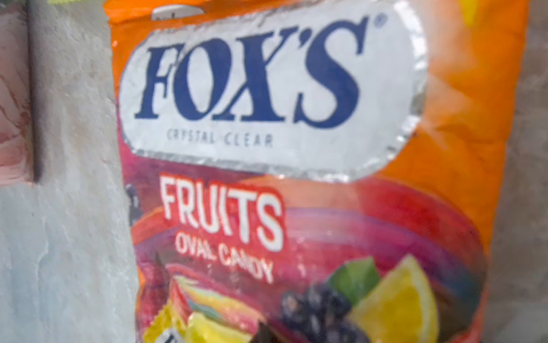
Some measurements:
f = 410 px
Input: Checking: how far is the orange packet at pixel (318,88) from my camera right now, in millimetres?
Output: 72
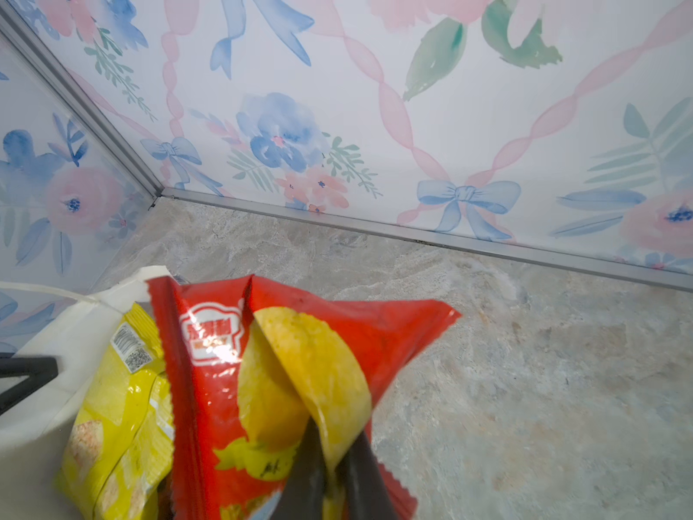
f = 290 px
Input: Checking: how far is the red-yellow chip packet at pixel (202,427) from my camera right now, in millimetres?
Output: 90
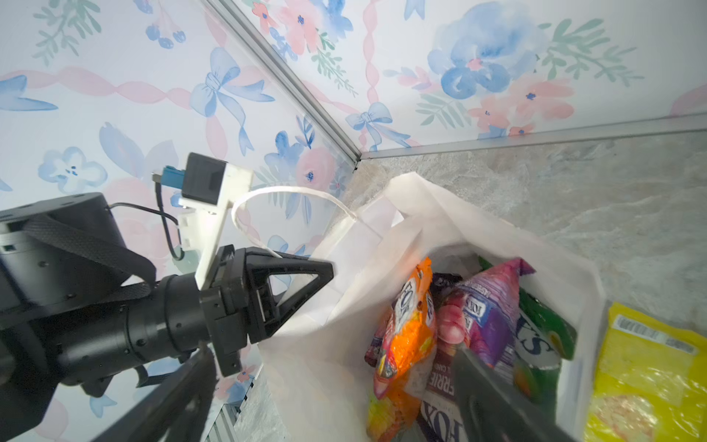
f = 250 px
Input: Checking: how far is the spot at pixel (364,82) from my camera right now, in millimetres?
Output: 531
